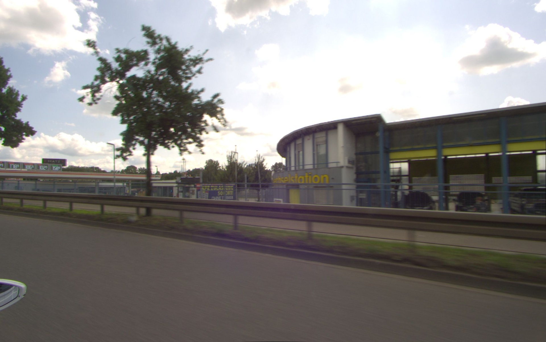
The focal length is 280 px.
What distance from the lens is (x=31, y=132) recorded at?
1668cm

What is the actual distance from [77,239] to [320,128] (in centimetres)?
1608

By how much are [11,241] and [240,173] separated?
27.7 metres

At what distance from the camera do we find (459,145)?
55.4ft

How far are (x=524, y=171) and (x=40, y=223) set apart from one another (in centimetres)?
3158

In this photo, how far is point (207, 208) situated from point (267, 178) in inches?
1233

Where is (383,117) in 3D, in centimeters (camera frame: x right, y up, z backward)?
(682, 351, -1734)

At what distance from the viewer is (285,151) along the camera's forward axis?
2667 cm

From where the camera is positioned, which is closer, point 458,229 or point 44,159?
point 458,229

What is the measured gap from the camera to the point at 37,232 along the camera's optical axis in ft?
25.4

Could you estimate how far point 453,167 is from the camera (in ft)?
84.3

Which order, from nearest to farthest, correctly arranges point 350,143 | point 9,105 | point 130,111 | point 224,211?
point 224,211 → point 130,111 → point 9,105 → point 350,143

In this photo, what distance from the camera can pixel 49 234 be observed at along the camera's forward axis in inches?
288

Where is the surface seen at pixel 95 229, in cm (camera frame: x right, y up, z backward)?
(-512, -147, -801)

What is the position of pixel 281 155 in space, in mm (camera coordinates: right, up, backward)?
(845, 2021, -28810)

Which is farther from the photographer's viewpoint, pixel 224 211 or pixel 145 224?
pixel 145 224

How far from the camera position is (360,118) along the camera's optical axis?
1769 cm

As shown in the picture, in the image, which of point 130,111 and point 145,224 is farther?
point 130,111

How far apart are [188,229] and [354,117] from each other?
14085 mm

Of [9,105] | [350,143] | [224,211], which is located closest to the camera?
[224,211]

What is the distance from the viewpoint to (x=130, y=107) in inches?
348

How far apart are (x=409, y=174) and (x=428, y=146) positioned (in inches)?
422

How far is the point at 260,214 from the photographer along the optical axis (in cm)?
623
